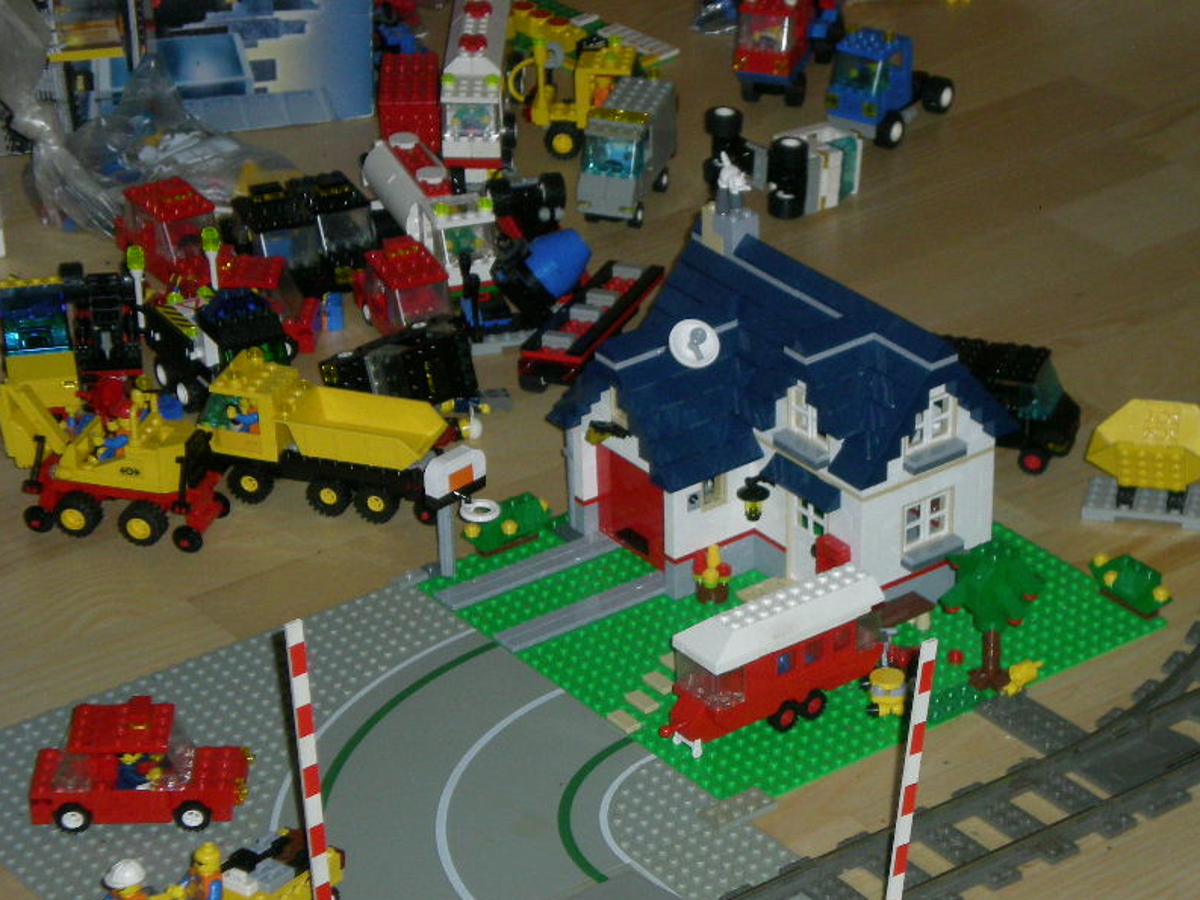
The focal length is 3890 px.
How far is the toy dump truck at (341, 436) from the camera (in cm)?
191.5
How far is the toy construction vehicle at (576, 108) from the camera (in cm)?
227.5
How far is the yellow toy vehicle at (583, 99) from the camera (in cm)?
227.5
